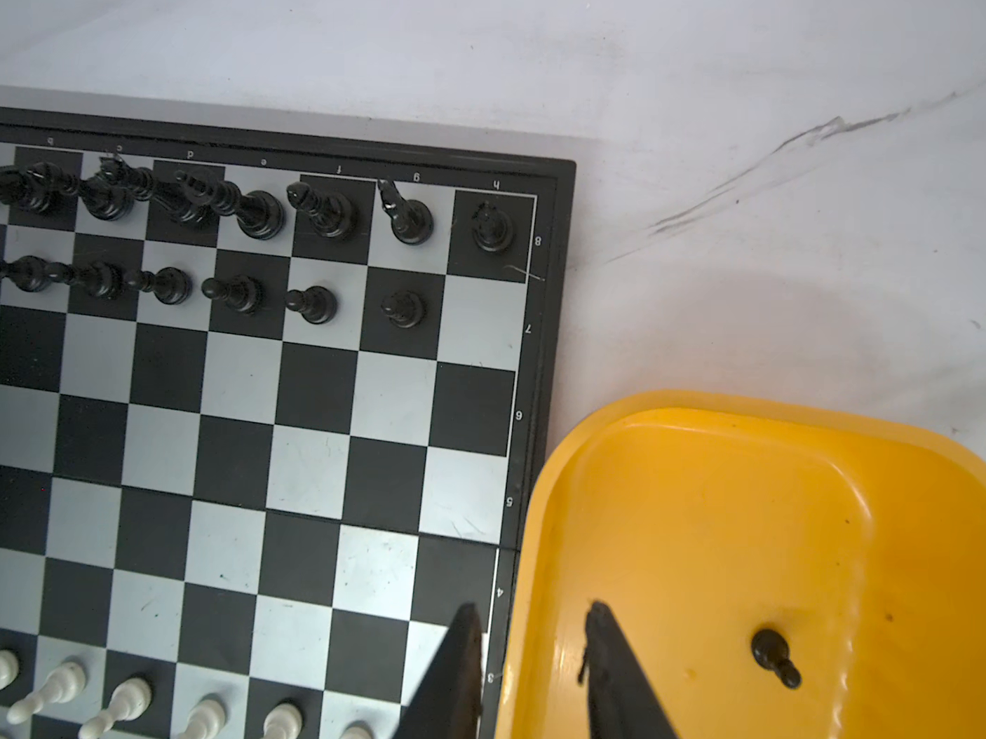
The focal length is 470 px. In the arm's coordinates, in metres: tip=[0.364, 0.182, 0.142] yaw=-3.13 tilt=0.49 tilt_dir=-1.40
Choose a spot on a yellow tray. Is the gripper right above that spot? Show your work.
Yellow tray: pixel (721, 514)
Going straight down, the gripper lands at: (540, 525)
Error right in the picture ≈ 0.079 m
Error up in the picture ≈ -0.013 m, after correcting for the viewing angle (in raw pixels, the point is above the landing spot)
Picture right, in the arm's axes = (cos(yaw), sin(yaw)) = (cos(-3.13), sin(-3.13)) = (-1.000, -0.012)
Picture up, in the arm's axes = (-sin(yaw), cos(yaw)) = (0.012, -1.000)
Move = error right × picture right + error up × picture up = 0.079 × (-1.000, -0.012) + (-0.013) × (0.012, -1.000) = (-0.079, 0.012) m
Goal = tip + move = (0.364, 0.182) + (-0.079, 0.012) = (0.285, 0.194) m
Distance to move = √((-0.079)² + 0.012²) = 0.080 m
Lined up (within 0.02 m)? 0.080 ≥ 0.02, so no
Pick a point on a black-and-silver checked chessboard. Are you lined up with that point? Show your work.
Black-and-silver checked chessboard: pixel (207, 499)
Going straight down, the gripper lands at: (540, 525)
Error right in the picture ≈ -0.155 m
Error up in the picture ≈ -0.005 m, after correcting for the viewing angle (in raw pixels, the point is above the landing spot)
Picture right, in the arm's axes = (cos(yaw), sin(yaw)) = (cos(-3.13), sin(-3.13)) = (-1.000, -0.012)
Picture up, in the arm's axes = (-sin(yaw), cos(yaw)) = (0.012, -1.000)
Move = error right × picture right + error up × picture up = -0.155 × (-1.000, -0.012) + (-0.005) × (0.012, -1.000) = (0.155, 0.007) m
Goal = tip + move = (0.364, 0.182) + (0.155, 0.007) = (0.519, 0.189) m
Distance to move = √(0.155² + 0.007²) = 0.155 m
Lined up (within 0.02 m)? 0.155 ≥ 0.02, so no
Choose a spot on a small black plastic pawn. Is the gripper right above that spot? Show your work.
Small black plastic pawn: pixel (315, 303)
Going straight down, the gripper lands at: (540, 525)
Error right in the picture ≈ -0.097 m
Error up in the picture ≈ 0.076 m
Picture right, in the arm's axes = (cos(yaw), sin(yaw)) = (cos(-3.13), sin(-3.13)) = (-1.000, -0.012)
Picture up, in the arm's axes = (-sin(yaw), cos(yaw)) = (0.012, -1.000)
Move = error right × picture right + error up × picture up = -0.097 × (-1.000, -0.012) + 0.076 × (0.012, -1.000) = (0.098, -0.075) m
Goal = tip + move = (0.364, 0.182) + (0.098, -0.075) = (0.462, 0.107) m
Distance to move = √(0.098² + (-0.075)²) = 0.123 m
Lined up (within 0.02 m)? 0.123 ≥ 0.02, so no
